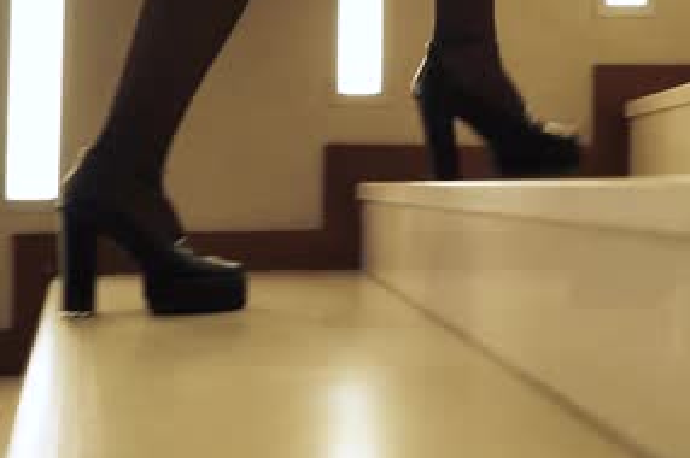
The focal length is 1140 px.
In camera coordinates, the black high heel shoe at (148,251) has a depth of 1.08 metres.
